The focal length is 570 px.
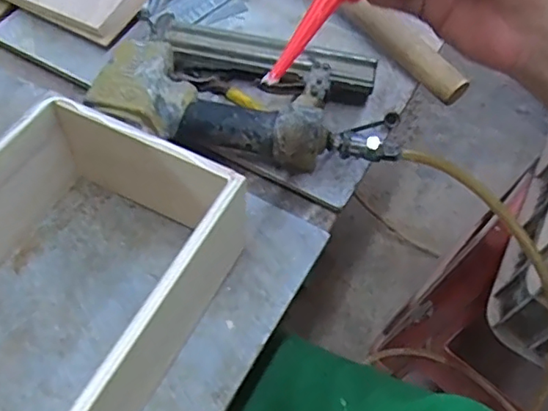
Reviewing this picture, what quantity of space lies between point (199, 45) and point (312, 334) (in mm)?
724

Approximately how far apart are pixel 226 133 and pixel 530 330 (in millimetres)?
374

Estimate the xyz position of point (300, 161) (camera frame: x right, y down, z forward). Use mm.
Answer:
(22, -37, 471)

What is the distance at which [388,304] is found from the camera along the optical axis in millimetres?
1144

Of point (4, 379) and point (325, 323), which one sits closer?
point (4, 379)

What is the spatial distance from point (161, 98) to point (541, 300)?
1.303ft

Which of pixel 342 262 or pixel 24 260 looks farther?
pixel 342 262

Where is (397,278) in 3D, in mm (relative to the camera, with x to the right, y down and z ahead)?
(254, 150, 1163)

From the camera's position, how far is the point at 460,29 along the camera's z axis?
324mm

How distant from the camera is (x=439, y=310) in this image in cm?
88.5

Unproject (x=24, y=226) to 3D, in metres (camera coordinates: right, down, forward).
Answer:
(-0.197, 0.016, 0.446)

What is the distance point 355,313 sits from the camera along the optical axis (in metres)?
1.14

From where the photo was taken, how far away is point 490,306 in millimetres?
644

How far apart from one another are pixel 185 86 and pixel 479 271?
1.729 feet

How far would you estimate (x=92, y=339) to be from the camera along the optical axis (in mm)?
404

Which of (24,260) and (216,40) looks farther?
(216,40)

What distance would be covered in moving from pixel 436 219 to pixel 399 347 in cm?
44.9

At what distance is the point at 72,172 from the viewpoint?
46.9cm

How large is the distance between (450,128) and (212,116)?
3.556 feet

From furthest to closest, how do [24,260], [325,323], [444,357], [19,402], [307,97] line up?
[325,323]
[444,357]
[307,97]
[24,260]
[19,402]

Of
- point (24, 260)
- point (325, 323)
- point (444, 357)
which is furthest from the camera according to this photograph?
point (325, 323)

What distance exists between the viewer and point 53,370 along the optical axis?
1.281 feet

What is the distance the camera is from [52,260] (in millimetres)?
438
